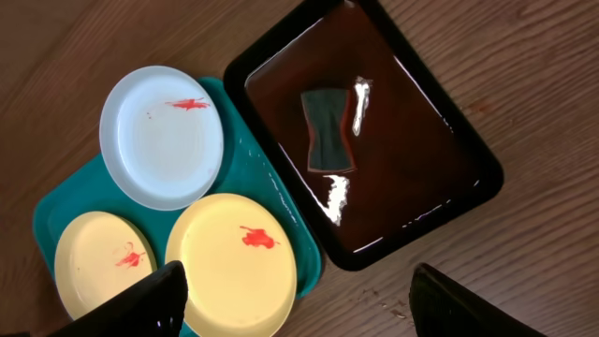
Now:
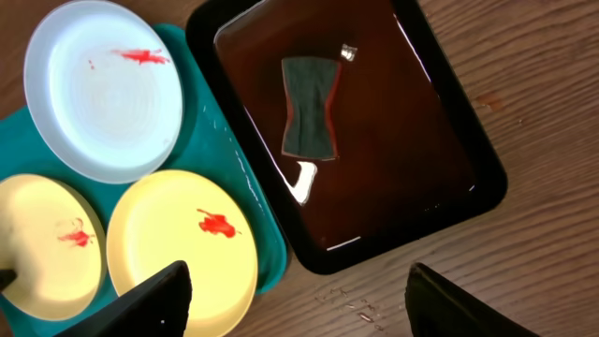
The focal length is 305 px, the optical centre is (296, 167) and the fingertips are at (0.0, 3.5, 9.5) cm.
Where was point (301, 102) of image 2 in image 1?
[320, 126]
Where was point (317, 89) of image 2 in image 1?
[332, 114]
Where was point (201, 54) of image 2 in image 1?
[236, 97]
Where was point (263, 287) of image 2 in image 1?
[301, 293]
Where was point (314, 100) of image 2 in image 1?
[330, 123]
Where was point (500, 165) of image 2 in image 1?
[496, 160]
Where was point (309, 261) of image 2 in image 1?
[340, 264]
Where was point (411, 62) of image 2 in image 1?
[408, 83]
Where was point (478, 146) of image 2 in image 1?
[475, 147]
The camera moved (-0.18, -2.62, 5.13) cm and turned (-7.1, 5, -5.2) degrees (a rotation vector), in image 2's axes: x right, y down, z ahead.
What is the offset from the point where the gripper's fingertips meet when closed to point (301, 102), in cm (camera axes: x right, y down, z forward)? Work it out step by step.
Match in image 1: (320, 126)
Lens distortion: small
Corrected for the turn = (320, 126) rotated by (7.1, -5, 5.2) degrees = (299, 88)
Shift in y = 88 - 102 = -14 px
Pixels from centre = 88 - 167 = -79 px
Depth = (focal length * move down - pixels from centre * move ahead) / shift = (305 * (-2.62) - (-79) * 5.13) / (-14) = (-799.1 - (-405.27)) / (-14) = -393.83 / (-14) = 28.1 cm
Right of the camera = (x - centre x) * depth / focal length = (301 - 296) * 28.1 / 305 = 0.5 cm
Down from the camera = (y - centre y) * depth / focal length = (102 - 167) * 28.1 / 305 = -6.0 cm
Offset = (right, down, depth) - fingertips = (0.5, -6.0, 28.1) - (0.0, 3.5, 9.5) = (0.5, -9.5, 18.6) cm
Between the fingers? no
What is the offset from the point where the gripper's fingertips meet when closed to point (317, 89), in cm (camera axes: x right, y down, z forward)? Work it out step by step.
Match in image 1: (332, 114)
Lens distortion: small
Corrected for the turn = (332, 114) rotated by (7.1, -5, 5.2) degrees = (312, 77)
Shift in y = 77 - 89 = -12 px
Pixels from centre = 77 - 167 = -90 px
Depth = (focal length * move down - pixels from centre * move ahead) / shift = (305 * (-2.62) - (-90) * 5.13) / (-12) = (-799.1 - (-461.7)) / (-12) = -337.4 / (-12) = 28.1 cm
Right of the camera = (x - centre x) * depth / focal length = (317 - 296) * 28.1 / 305 = 1.9 cm
Down from the camera = (y - centre y) * depth / focal length = (89 - 167) * 28.1 / 305 = -7.2 cm
Offset = (right, down, depth) - fingertips = (1.9, -7.2, 28.1) - (0.0, 3.5, 9.5) = (1.9, -10.7, 18.6) cm
Between the fingers? no
